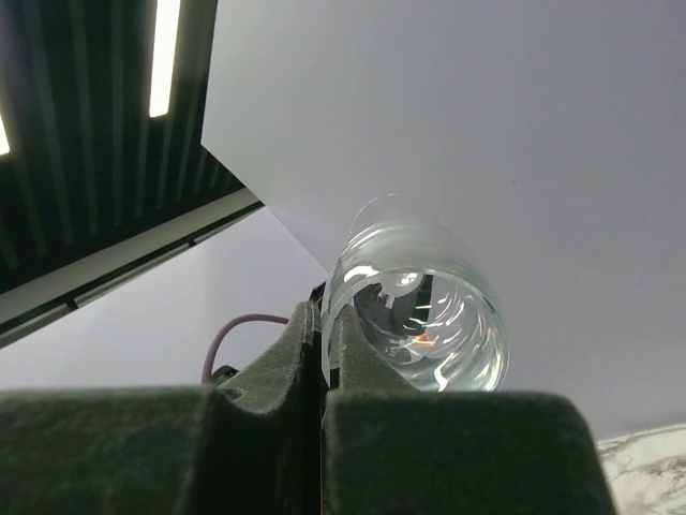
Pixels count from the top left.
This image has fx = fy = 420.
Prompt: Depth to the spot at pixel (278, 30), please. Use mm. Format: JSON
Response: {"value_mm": 836}

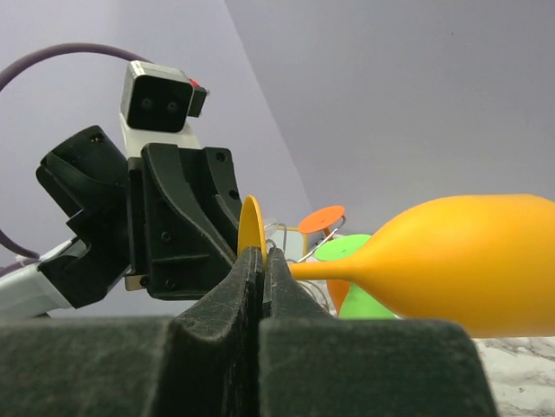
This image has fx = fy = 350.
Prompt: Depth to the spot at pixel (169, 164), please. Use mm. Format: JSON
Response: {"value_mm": 225}

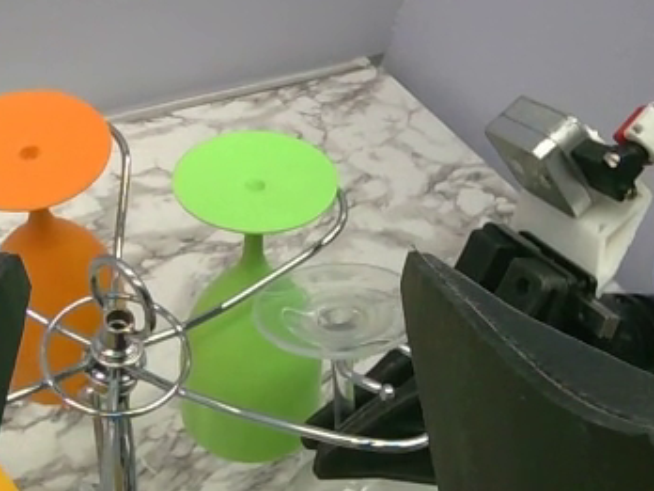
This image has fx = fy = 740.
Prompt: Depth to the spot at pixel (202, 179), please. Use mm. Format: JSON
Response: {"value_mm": 333}

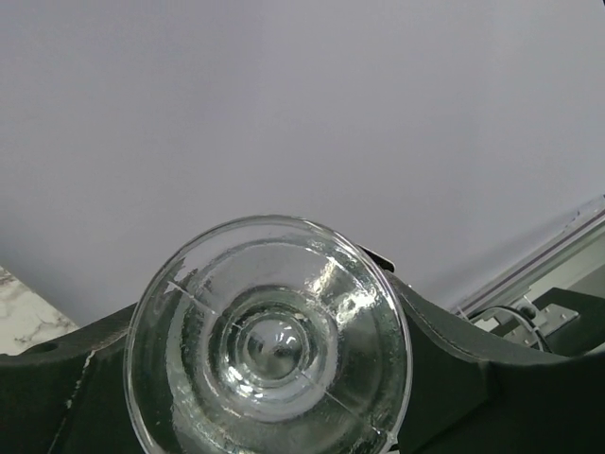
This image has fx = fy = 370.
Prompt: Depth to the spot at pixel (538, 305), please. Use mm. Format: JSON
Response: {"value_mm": 741}

